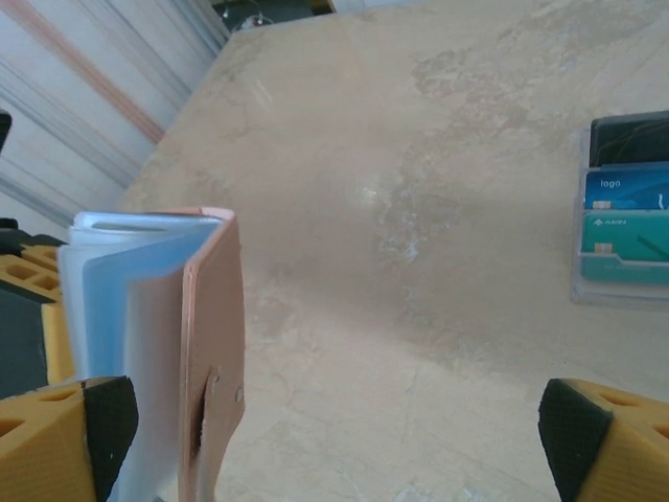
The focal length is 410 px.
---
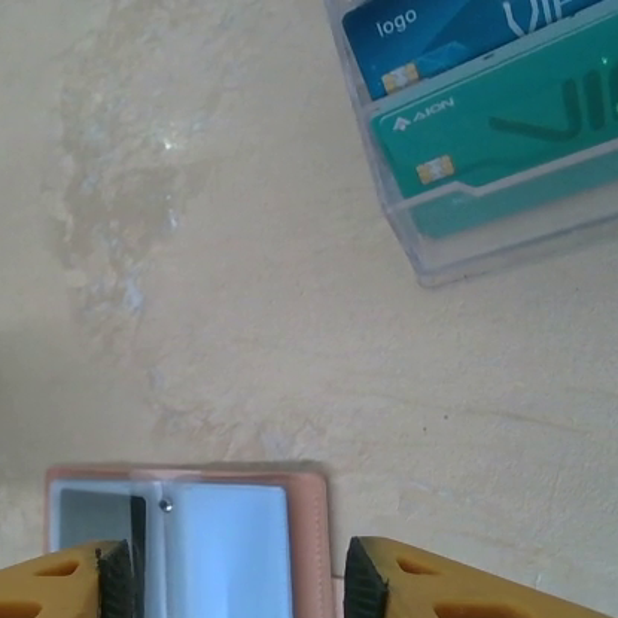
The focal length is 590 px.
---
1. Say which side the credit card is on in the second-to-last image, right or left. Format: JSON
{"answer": "right"}
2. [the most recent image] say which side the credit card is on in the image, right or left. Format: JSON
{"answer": "right"}
